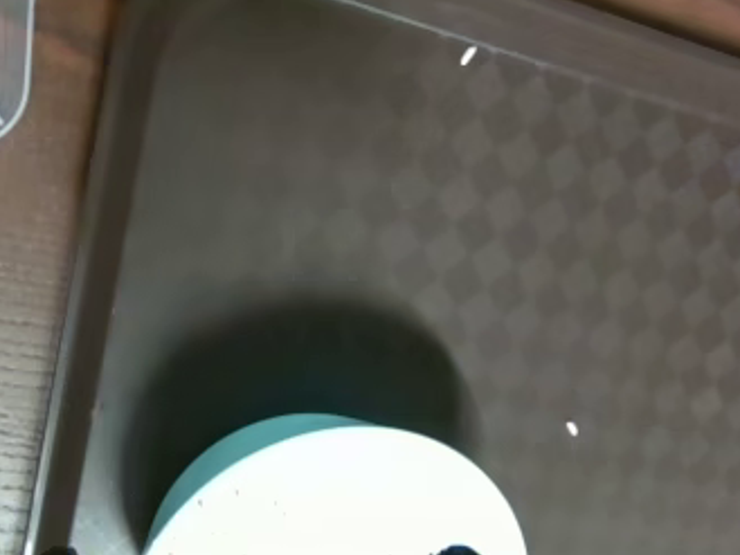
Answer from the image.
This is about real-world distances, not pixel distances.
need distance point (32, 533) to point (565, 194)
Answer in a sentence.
Point (565, 194) lies at a distance from point (32, 533) of about 8.1 inches.
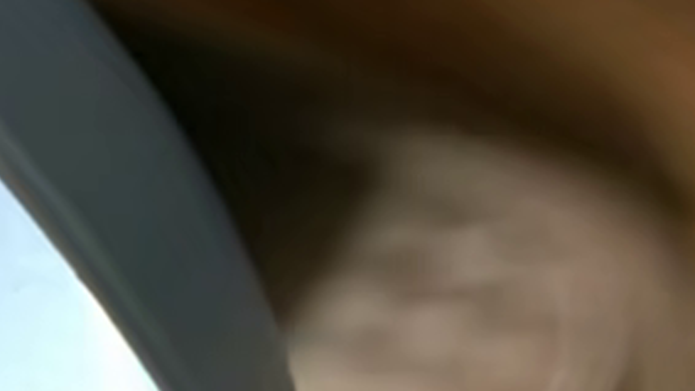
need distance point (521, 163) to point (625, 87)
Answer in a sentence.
Point (625, 87) lies at a distance from point (521, 163) of about 0.8 inches.
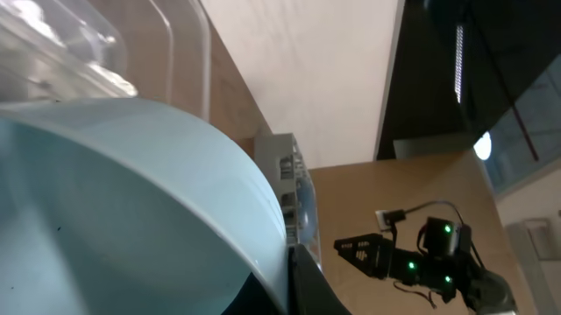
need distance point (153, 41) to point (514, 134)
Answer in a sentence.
Point (514, 134) lies at a distance from point (153, 41) of about 103.4 inches.
